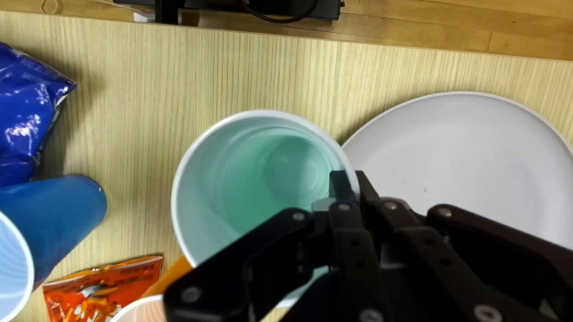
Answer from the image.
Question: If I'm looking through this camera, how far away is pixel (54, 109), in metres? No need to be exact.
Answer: The camera is 0.27 m from pixel (54, 109).

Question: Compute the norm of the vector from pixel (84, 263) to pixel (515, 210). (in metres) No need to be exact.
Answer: 0.43 m

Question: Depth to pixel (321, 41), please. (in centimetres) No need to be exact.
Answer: Roughly 29 cm from the viewpoint.

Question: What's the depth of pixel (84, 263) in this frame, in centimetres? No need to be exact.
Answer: It's about 33 cm away.

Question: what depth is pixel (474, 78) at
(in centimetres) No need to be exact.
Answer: 30 cm from the camera.

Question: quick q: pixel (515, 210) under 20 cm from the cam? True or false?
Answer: false

